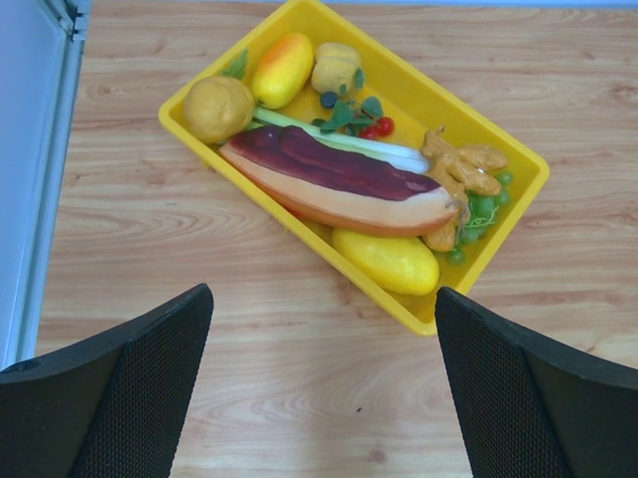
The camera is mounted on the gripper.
Not the pixel distance, the real one: how far is the surface at <37, 198> from the surface at <134, 254>?
(1) 46.7 centimetres
(2) 26.9 centimetres
(3) 15.5 centimetres
3

Distance of the surface at <134, 254> from the lens?
(1) 19.8 centimetres
(2) 43.0 centimetres
2

From where the camera is, is the surface at <477, 350> the more distant one compared to the surface at <245, 213>?
(1) Yes
(2) No
2

Which of these two is further from the camera: the surface at <588, 39>, the surface at <37, 198>?
(1) the surface at <37, 198>
(2) the surface at <588, 39>
2

i need the depth for the surface at <68, 421>
(1) 1.7 centimetres
(2) 3.4 centimetres
(3) 6.9 centimetres
(4) 13.8 centimetres
3

In this picture, how far from the camera is the surface at <88, 134>?
(1) 84.6 centimetres
(2) 47.0 centimetres
2

